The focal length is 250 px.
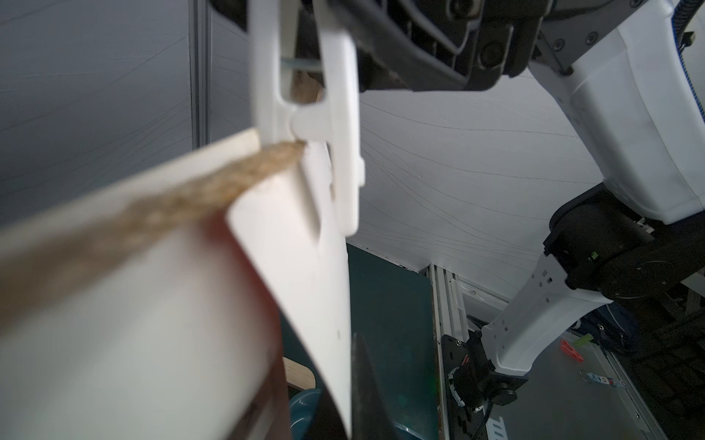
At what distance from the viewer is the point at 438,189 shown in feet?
1.966

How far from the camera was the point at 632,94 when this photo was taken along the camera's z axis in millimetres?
182

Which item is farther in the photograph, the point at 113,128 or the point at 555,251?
the point at 113,128

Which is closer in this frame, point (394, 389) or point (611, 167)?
point (611, 167)

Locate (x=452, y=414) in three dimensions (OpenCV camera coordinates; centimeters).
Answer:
(18.6, 33.7, 44.1)

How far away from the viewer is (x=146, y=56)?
45.4cm

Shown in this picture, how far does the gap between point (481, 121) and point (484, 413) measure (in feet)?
1.713

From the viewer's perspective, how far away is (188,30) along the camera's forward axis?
52.1cm

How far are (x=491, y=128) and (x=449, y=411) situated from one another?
0.514 meters

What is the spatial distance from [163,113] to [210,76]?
0.135m

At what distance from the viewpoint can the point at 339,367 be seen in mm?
67

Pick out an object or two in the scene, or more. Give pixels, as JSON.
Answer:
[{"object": "white peg", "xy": [340, 151]}, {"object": "string", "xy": [172, 198]}]

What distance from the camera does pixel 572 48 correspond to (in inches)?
6.74

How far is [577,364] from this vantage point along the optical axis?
0.636 metres

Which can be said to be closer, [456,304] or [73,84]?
[73,84]

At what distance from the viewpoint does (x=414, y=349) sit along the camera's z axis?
1.689 ft

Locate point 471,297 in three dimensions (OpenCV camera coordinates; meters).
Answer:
(0.337, 0.217, 0.679)

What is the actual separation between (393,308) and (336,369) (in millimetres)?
540
